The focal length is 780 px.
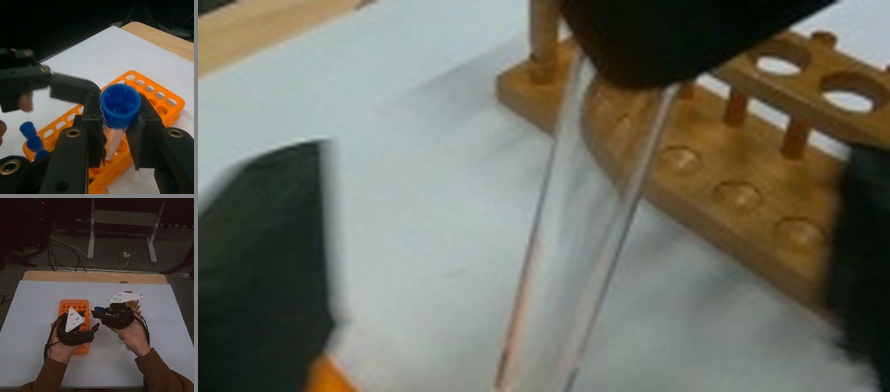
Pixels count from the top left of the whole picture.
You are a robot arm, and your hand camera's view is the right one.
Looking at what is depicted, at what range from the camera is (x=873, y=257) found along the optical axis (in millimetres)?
86

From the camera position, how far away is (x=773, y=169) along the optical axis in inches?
13.29

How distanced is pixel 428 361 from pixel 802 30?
284 millimetres

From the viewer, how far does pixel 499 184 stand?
1.155 ft

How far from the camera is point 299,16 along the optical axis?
1.625ft

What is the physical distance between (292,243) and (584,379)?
21.6 cm

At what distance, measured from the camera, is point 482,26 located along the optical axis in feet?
1.47

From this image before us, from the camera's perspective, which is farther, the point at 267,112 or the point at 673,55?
the point at 267,112

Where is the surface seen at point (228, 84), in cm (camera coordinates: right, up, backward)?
(-17.1, 6.1, -40.8)

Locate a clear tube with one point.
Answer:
(580, 236)

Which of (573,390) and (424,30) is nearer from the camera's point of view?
(573,390)

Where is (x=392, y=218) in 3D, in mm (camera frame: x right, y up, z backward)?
(-66, -10, -336)

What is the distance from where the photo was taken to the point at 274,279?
72 millimetres

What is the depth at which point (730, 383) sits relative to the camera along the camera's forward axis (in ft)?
0.92

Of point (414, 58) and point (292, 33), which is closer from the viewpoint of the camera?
point (414, 58)

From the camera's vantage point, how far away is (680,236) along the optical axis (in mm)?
329

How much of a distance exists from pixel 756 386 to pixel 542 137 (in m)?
0.16
